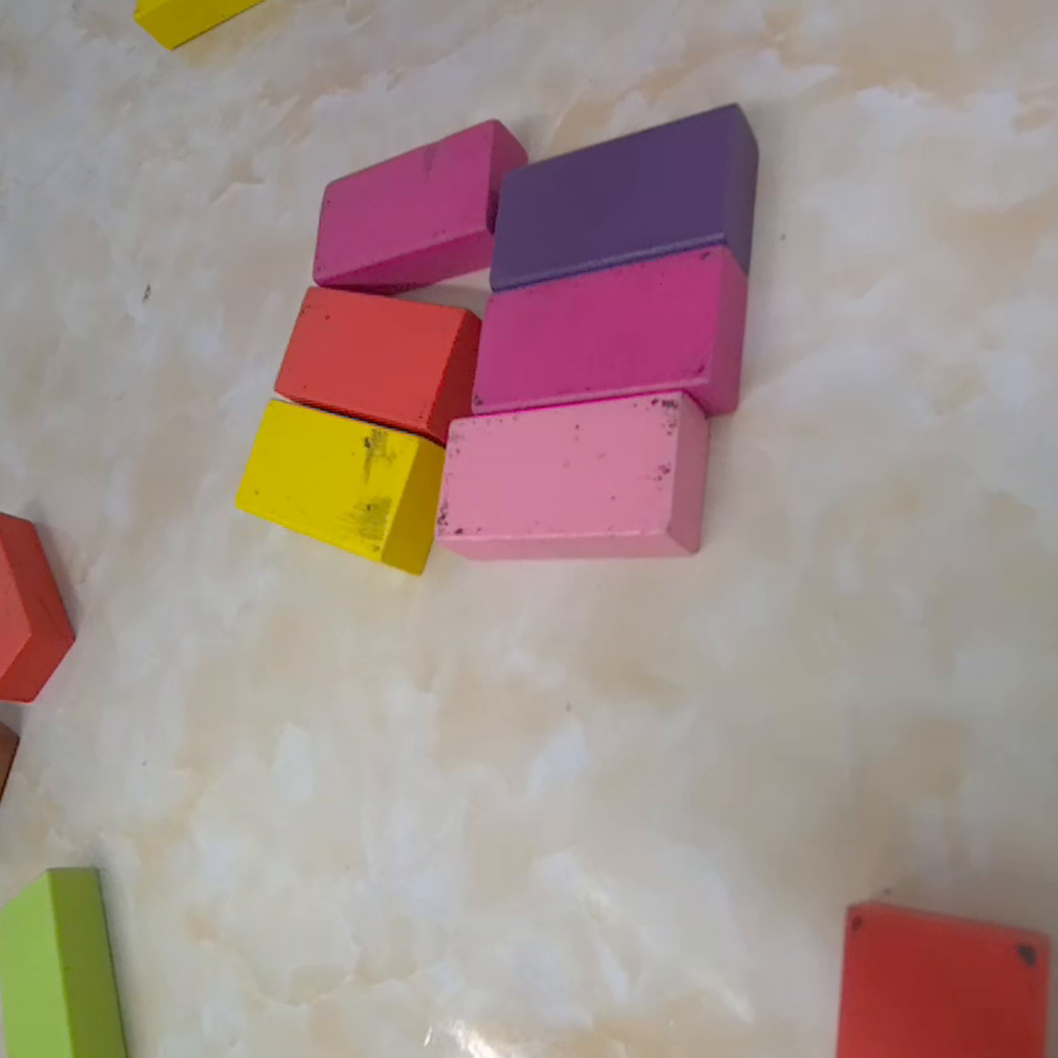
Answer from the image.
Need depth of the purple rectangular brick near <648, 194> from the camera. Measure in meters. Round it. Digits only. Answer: 0.18
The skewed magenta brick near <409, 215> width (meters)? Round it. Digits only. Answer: 0.03
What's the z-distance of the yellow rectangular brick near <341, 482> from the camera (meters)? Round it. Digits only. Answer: 0.22
